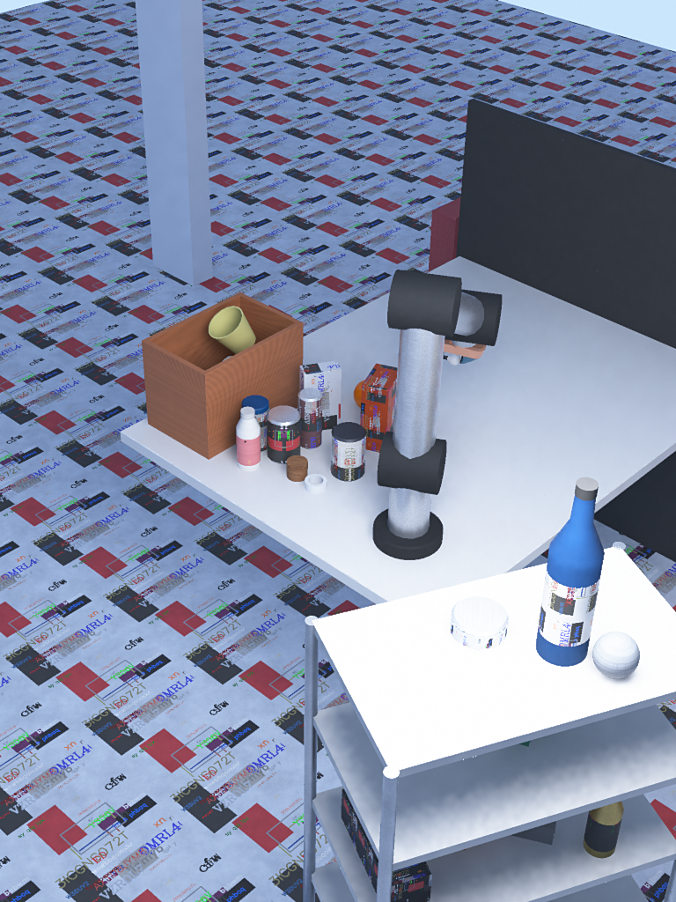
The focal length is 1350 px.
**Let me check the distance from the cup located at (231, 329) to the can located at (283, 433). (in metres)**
0.31

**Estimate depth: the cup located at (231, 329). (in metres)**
3.07

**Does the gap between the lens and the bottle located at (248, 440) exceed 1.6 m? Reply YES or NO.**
YES

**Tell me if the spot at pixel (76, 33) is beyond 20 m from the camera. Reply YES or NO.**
NO

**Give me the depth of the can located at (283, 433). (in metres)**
2.91

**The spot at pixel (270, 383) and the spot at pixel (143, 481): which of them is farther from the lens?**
spot at pixel (143, 481)

